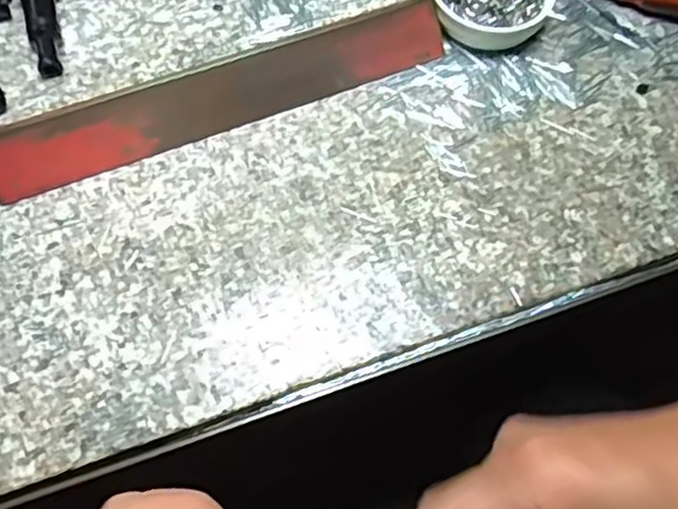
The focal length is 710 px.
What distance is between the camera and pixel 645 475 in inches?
8.37

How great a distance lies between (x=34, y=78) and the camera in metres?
0.410

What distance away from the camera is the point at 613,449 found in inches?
8.65

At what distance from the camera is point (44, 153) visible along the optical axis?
0.370 m

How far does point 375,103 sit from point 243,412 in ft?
0.620

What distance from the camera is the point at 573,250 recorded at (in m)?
0.366

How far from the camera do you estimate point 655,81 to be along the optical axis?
1.377ft

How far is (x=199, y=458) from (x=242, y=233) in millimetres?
221

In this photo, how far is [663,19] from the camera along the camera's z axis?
43.7 cm

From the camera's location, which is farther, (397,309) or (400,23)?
(400,23)

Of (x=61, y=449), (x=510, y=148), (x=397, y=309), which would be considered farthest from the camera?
(x=510, y=148)

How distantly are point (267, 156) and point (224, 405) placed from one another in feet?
0.454

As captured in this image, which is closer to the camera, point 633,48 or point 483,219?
point 483,219

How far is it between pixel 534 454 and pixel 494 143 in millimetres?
216

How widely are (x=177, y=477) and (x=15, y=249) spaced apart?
0.728 feet

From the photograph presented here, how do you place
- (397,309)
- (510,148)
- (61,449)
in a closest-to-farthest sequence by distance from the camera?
(61,449) < (397,309) < (510,148)

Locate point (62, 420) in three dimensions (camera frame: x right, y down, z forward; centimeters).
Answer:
(-12.5, 7.5, 32.3)

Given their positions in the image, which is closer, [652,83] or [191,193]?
[191,193]

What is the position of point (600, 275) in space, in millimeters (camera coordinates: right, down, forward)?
(134, 11, 360)

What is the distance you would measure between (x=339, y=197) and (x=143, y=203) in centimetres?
10.3

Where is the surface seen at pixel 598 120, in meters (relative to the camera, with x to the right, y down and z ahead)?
(0.150, -0.077, 0.403)

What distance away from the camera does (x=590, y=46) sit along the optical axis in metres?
0.430

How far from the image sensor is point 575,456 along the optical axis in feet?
0.718
